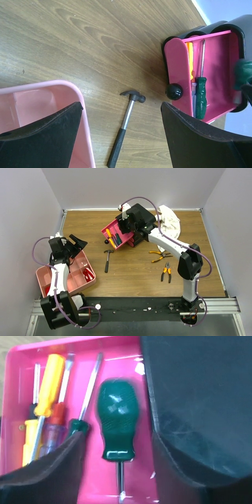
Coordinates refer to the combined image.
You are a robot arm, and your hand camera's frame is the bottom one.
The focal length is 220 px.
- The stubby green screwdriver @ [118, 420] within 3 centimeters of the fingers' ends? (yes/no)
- Yes.
